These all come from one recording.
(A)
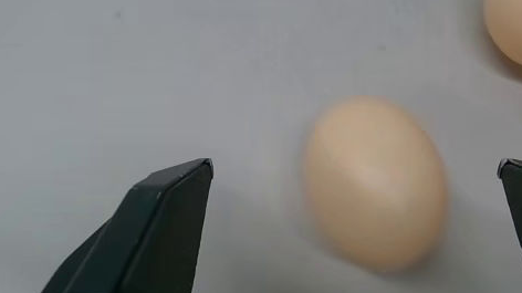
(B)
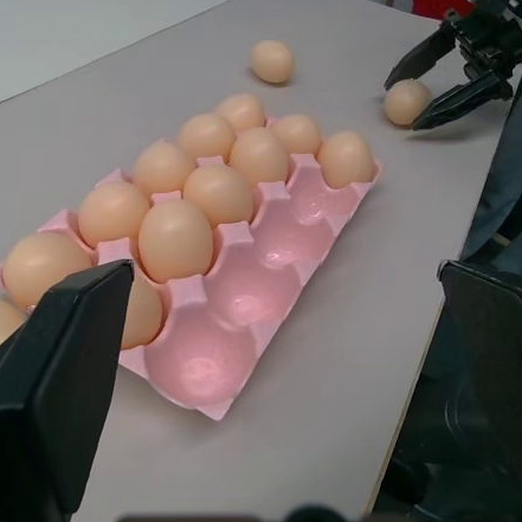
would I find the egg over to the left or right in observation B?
left
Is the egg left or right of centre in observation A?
right
